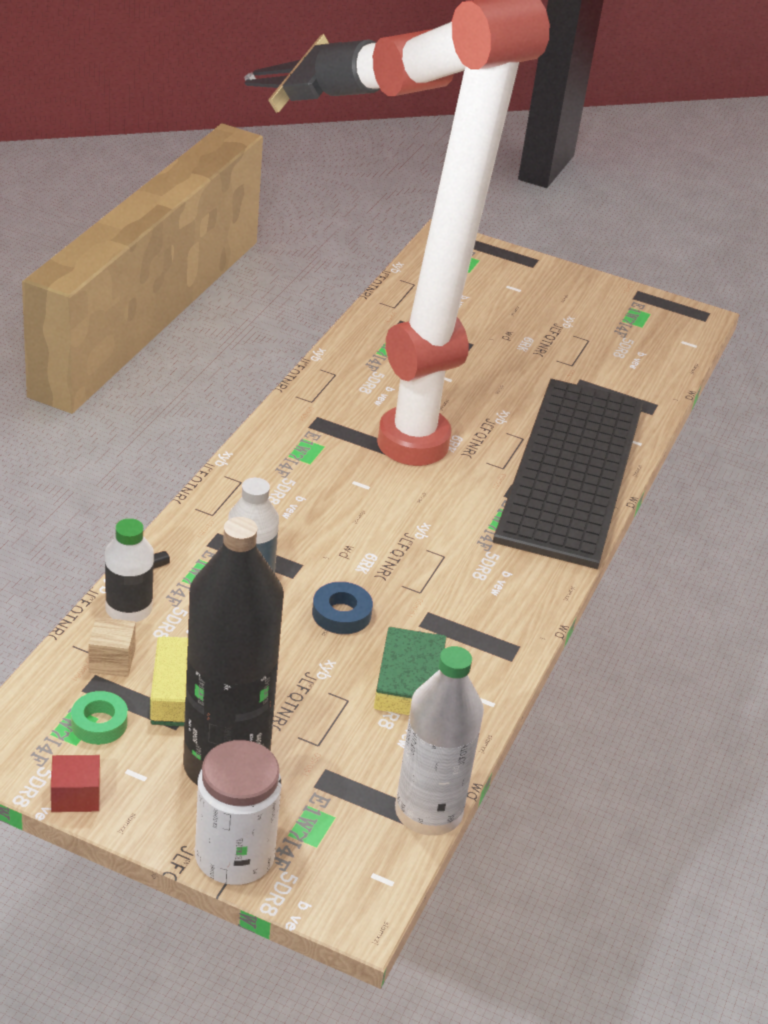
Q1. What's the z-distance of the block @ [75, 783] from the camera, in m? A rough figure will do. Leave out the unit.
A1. 1.6

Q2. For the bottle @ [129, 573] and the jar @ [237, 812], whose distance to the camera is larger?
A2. bottle

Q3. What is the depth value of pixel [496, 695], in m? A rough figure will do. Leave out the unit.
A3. 1.8

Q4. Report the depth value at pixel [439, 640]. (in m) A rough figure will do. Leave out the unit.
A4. 1.8

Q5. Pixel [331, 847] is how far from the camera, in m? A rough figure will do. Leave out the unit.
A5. 1.6

